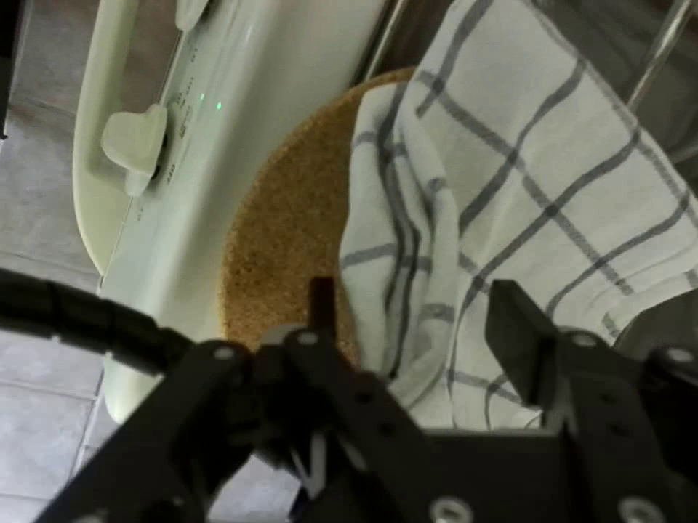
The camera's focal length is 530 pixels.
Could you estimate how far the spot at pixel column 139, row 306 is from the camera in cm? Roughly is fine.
approx. 25 centimeters
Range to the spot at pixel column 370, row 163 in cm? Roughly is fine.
approx. 19 centimeters
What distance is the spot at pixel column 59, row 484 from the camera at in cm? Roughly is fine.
approx. 131 centimeters
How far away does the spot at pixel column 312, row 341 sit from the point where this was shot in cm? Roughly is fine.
approx. 12 centimeters
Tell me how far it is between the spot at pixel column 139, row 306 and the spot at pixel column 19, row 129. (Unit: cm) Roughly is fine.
approx. 95 centimeters
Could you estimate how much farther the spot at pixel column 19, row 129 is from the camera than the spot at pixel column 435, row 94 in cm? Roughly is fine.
approx. 79 centimeters
